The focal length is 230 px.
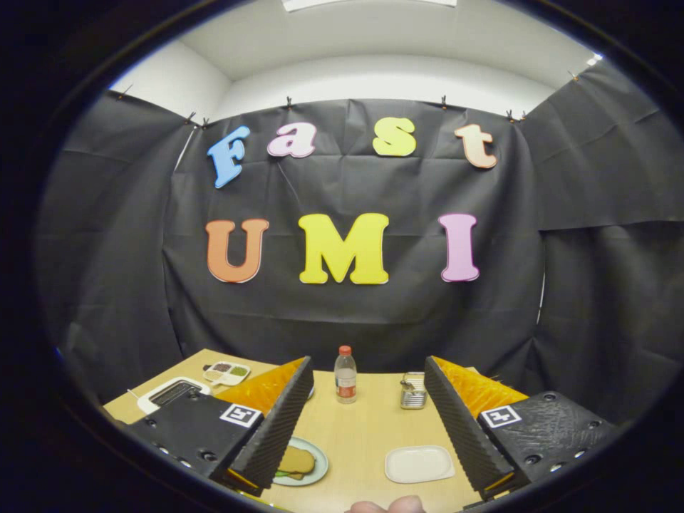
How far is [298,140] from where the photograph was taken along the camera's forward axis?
37.36 inches

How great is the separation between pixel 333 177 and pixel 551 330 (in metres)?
1.236

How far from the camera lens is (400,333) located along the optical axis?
869mm

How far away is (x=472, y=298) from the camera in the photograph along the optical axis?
32.89 inches

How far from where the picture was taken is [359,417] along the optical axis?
1.594 feet

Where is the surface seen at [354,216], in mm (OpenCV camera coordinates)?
(48, -183, 915)

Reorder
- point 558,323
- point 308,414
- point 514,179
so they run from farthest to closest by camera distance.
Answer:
point 514,179
point 558,323
point 308,414

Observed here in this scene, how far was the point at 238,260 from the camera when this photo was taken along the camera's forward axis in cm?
96.6

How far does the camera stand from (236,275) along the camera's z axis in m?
0.959

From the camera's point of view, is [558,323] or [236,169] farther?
[236,169]

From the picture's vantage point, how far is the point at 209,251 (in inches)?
37.91

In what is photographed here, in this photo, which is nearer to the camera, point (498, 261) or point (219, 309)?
point (498, 261)

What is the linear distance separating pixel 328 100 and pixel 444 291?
47.19 inches

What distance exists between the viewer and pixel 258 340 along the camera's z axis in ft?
3.032

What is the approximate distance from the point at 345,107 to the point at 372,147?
32.8 centimetres

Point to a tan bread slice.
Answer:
(298, 462)

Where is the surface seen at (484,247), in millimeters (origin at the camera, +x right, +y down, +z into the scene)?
(581, -46, 817)

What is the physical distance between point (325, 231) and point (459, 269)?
1.883 ft

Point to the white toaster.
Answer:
(171, 392)
